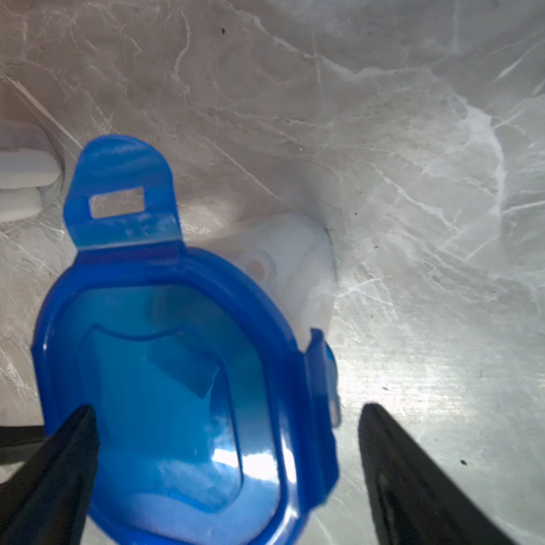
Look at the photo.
Seen from the wrist camera, the blue lid located at (200,471) sits off the gripper axis vertically, at eleven millimetres down.
